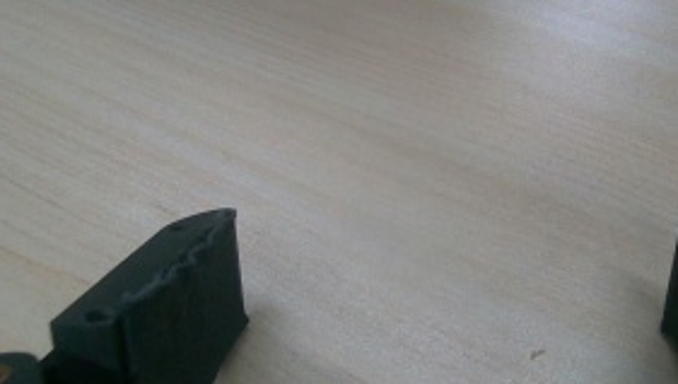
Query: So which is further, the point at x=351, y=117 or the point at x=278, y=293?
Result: The point at x=351, y=117.
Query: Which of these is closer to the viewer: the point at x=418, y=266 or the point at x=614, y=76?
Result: The point at x=418, y=266.
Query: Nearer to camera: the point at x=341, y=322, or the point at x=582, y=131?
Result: The point at x=341, y=322.
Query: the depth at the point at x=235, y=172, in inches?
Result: Approx. 5.1in.
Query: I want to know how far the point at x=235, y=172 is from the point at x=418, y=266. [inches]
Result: Approx. 2.0in.
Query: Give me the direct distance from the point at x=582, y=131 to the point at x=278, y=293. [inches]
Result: Approx. 3.3in.
